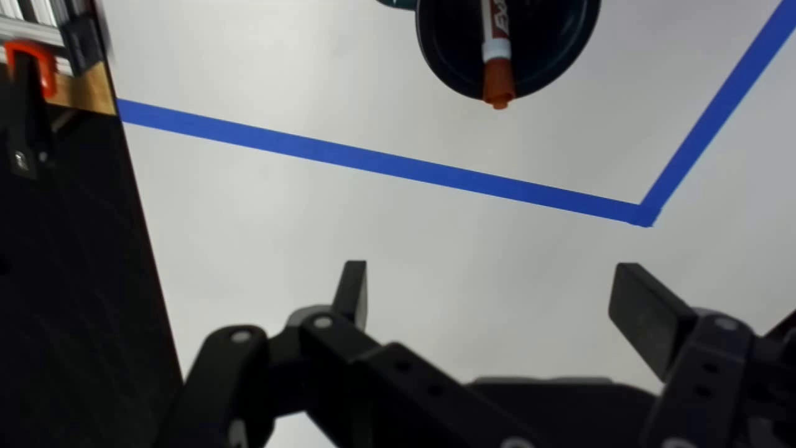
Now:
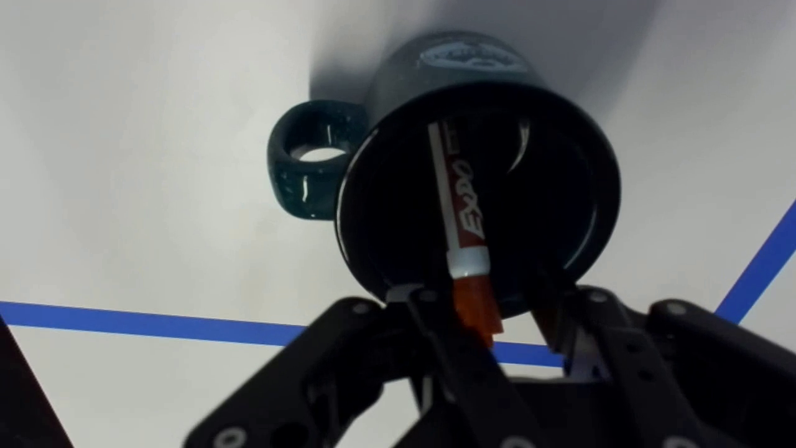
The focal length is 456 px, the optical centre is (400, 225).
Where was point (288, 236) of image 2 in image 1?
[355, 61]
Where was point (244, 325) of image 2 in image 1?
[308, 142]
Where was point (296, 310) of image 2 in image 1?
[350, 131]
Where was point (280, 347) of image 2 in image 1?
[332, 165]
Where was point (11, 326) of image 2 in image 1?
[125, 123]
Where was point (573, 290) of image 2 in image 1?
on the gripper
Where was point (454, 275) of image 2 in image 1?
[485, 59]
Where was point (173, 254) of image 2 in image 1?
[265, 70]
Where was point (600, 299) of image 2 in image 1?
on the gripper
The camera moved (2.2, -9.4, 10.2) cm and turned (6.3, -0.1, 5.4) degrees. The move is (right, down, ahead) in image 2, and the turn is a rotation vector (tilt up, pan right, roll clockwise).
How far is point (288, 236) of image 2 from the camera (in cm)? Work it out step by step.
Same point in image 1: (355, 61)
Lens distortion: small
Without the rotation = (355, 61) rotated by (-6.3, 0.1, -5.4) degrees = (345, 120)
Disparity in y = 120 - 236 = -116 px
Pixels from centre = 120 - 225 = -105 px
Depth = (focal length * move down - pixels from centre * move ahead) / disparity = (456 * (-9.4) - (-105) * 10.2) / (-116) = (-4286.4 - (-1071)) / (-116) = -3215.4 / (-116) = 27.7 cm
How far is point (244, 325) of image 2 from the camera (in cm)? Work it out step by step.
Same point in image 1: (308, 142)
Lens distortion: small
Without the rotation = (308, 142) rotated by (-6.3, 0.1, -5.4) degrees = (305, 202)
Disparity in y = 202 - 325 = -123 px
Pixels from centre = 202 - 225 = -23 px
Depth = (focal length * move down - pixels from centre * move ahead) / disparity = (456 * (-9.4) - (-23) * 10.2) / (-123) = (-4286.4 - (-234.6)) / (-123) = -4051.8 / (-123) = 32.9 cm
